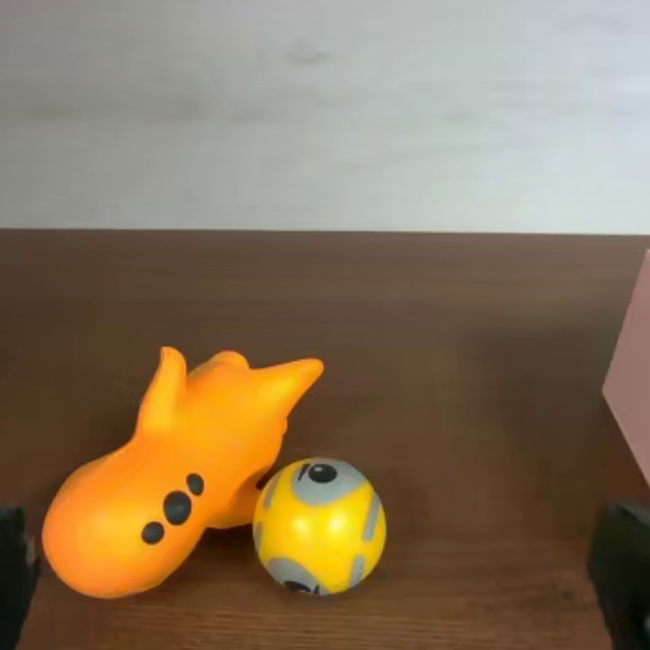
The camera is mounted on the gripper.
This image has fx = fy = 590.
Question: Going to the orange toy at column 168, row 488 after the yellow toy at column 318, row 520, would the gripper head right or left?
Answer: left

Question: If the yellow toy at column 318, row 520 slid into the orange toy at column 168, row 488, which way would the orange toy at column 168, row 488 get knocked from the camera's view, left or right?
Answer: left

